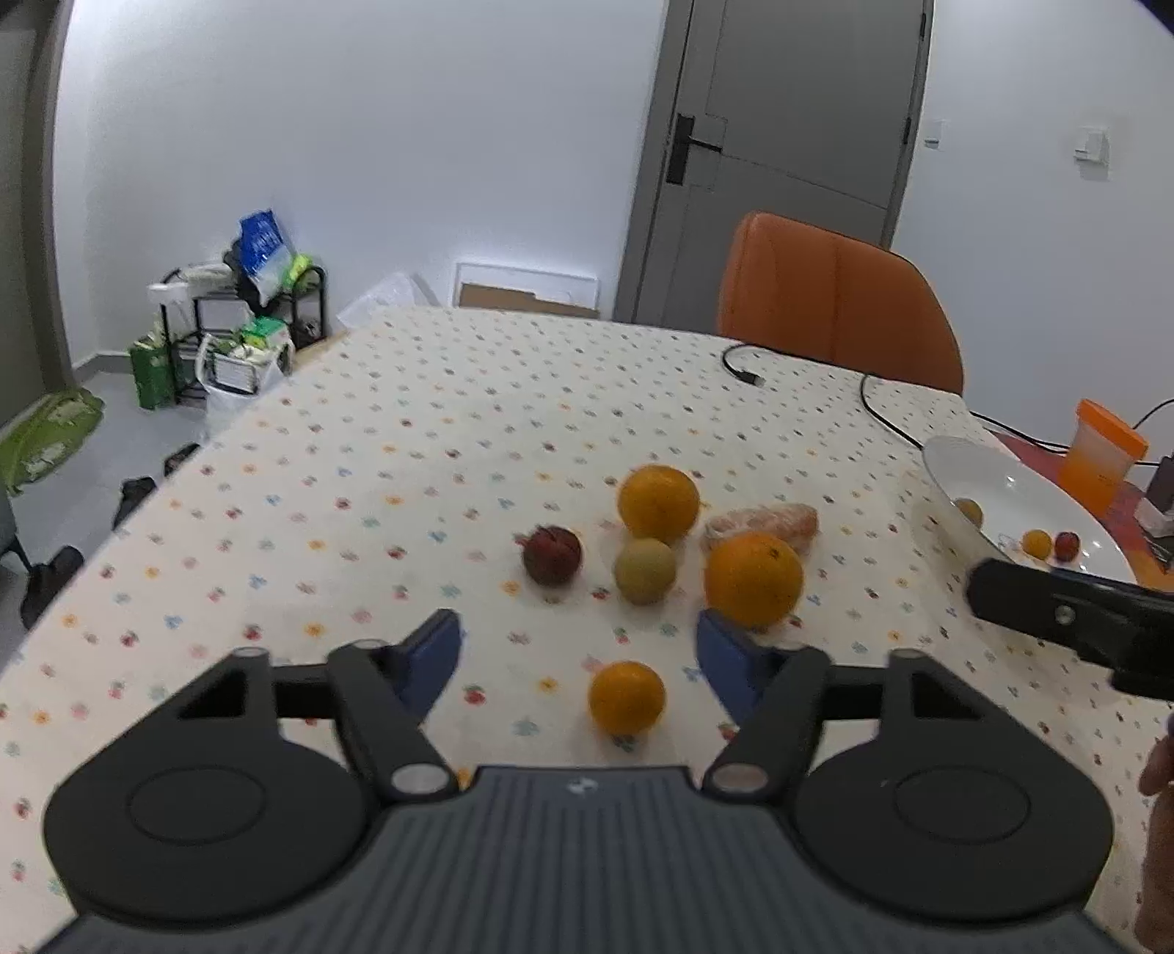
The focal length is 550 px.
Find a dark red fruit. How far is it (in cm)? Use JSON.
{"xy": [550, 556], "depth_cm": 22.1}
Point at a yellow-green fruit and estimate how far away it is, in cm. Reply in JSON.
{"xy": [644, 572], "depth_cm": 21.9}
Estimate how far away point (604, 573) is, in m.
0.240
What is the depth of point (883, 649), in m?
0.216
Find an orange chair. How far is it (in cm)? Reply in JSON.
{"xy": [836, 301], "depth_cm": 72.4}
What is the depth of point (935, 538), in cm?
30.0
